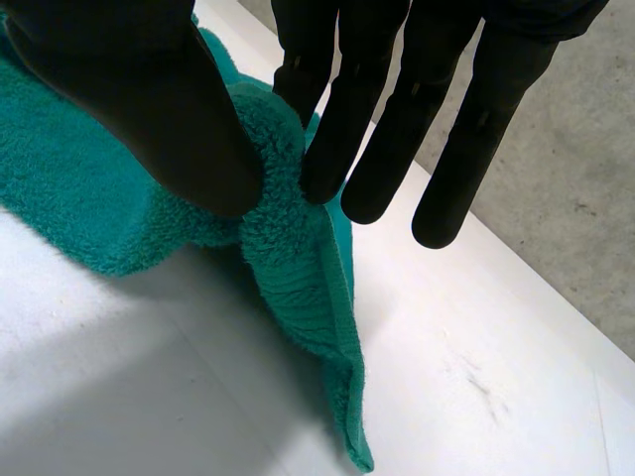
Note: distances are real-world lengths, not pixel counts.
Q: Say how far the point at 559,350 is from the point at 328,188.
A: 15.1 inches
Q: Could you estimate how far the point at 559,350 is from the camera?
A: 15.4 inches
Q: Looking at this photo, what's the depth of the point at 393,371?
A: 8.9 inches
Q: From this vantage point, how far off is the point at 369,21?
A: 4.6 inches
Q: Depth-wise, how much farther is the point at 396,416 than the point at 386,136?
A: 2.8 inches
